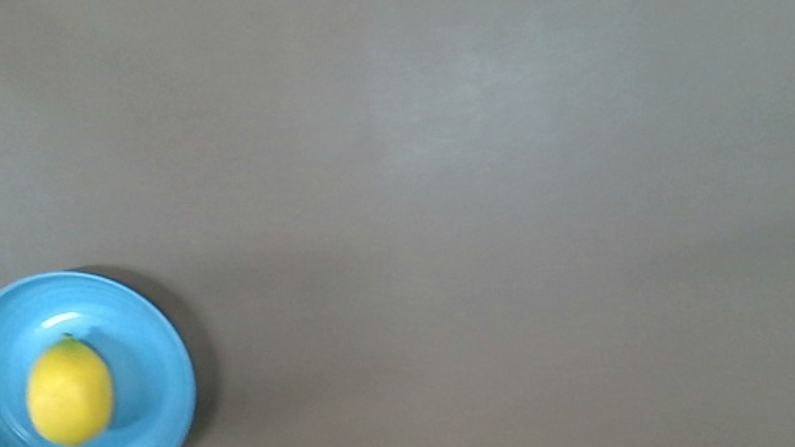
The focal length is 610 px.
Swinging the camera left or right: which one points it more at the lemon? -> left
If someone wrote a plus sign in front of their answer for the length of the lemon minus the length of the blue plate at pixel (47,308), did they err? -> yes
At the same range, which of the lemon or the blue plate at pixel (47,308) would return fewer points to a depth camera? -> the lemon
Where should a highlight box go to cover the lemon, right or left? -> left
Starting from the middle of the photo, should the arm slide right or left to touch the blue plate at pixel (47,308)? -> left
